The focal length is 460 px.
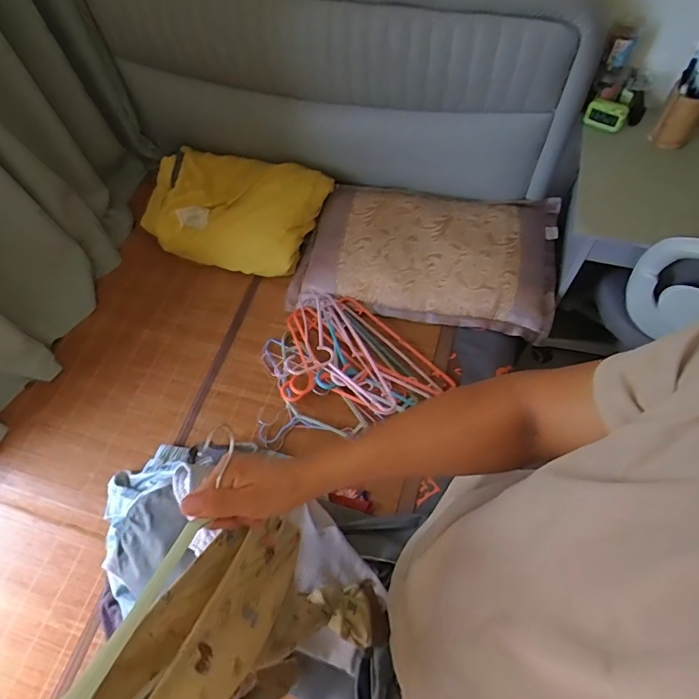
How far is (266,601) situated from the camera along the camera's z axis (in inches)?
20.63

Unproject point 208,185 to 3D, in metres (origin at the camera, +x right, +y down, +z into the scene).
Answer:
(-0.416, -0.484, 1.362)

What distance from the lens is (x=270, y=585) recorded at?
0.537m

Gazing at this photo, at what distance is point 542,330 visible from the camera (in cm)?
126.6

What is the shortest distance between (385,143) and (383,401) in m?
0.814

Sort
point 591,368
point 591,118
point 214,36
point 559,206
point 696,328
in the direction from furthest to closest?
point 559,206, point 591,118, point 214,36, point 591,368, point 696,328

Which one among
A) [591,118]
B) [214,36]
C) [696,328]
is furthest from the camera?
[591,118]

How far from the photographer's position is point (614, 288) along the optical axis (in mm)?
1247

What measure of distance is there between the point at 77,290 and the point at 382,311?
0.866m

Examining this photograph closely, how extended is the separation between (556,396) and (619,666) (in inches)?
9.13

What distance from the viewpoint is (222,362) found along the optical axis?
4.120 feet

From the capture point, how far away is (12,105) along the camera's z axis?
1095 mm

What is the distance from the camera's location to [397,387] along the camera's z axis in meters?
1.152

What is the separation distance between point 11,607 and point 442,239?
1347mm

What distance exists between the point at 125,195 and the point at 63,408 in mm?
695

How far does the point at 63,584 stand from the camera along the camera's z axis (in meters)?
1.013

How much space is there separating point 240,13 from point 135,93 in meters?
0.538

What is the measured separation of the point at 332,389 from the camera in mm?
1140

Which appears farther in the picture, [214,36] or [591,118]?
[591,118]

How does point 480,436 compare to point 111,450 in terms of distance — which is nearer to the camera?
point 480,436

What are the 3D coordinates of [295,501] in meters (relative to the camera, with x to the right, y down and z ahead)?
(-0.054, 0.151, 0.459)

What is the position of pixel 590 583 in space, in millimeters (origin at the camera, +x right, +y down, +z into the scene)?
(146, 141, 279)

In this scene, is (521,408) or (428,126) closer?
(521,408)
